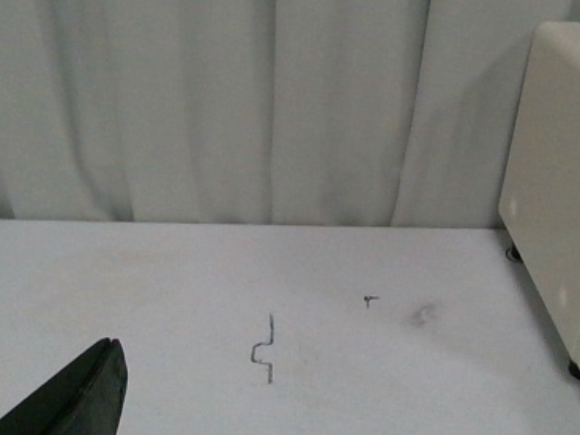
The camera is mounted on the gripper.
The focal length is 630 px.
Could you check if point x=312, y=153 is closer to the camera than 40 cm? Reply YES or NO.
NO
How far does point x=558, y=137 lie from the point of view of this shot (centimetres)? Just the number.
43.4
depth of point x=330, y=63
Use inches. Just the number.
19.6
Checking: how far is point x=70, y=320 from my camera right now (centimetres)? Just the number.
49.8
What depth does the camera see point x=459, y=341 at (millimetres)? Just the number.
474
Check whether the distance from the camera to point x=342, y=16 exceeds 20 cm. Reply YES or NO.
YES
